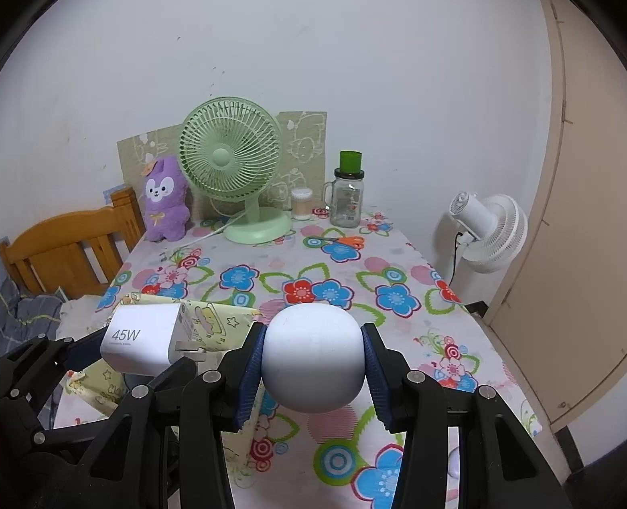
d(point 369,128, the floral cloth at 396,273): 16.5 in
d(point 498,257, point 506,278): 27.1 in
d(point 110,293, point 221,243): 11.3 in
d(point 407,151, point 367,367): 28.5 in
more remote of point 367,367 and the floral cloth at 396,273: the floral cloth at 396,273
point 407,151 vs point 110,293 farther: point 407,151
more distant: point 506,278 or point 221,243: point 506,278
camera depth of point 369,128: 24.2 in
